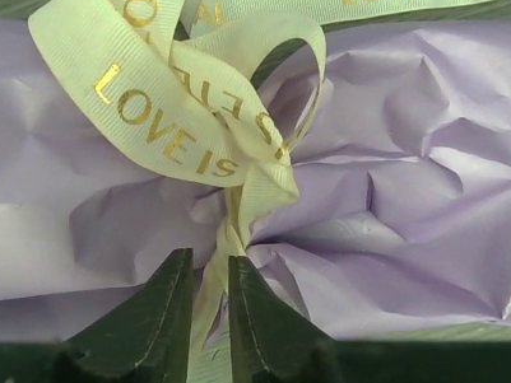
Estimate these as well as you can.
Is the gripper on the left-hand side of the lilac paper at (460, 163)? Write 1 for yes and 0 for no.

1

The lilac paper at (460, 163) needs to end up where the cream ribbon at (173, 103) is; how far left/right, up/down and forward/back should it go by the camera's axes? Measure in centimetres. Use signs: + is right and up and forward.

(-8.9, +1.4, -2.3)

